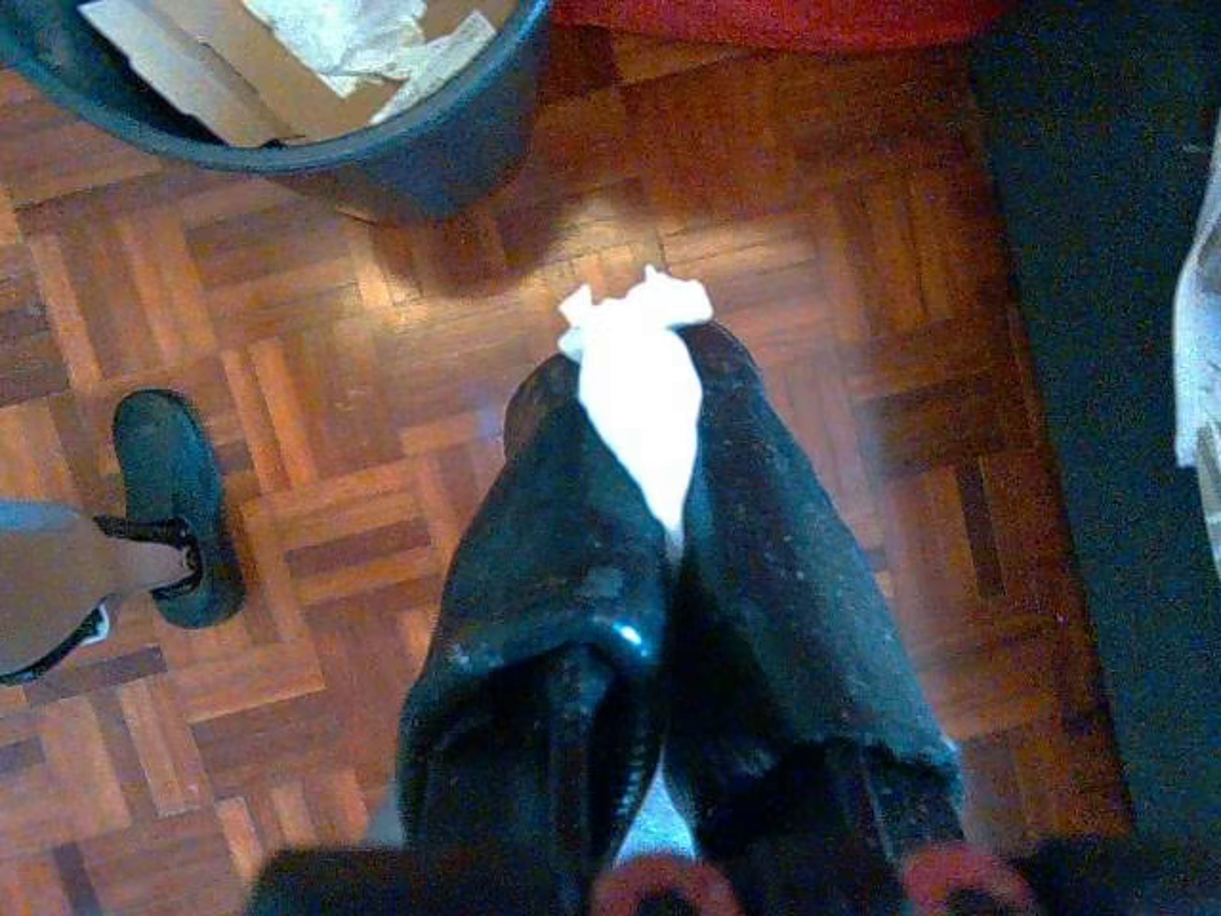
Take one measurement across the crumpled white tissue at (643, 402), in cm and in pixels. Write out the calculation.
Actual size ≈ 1.0 cm
Edge pixels: (579, 396), (700, 409)
Size in the image = √((700 - 579)² + (409 - 396)²) = 122 px
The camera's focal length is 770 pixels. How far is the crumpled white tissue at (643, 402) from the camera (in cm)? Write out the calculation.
Depth = focal length · actual size / size in the image = 770 · 1.0 / 122 = 6.3 cm
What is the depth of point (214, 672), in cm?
65.8
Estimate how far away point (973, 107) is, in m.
0.620
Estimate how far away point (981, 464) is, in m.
0.673
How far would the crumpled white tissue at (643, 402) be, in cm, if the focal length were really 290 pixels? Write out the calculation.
Depth = focal length · actual size / size in the image = 290 · 1.0 / 122 = 2.4 cm
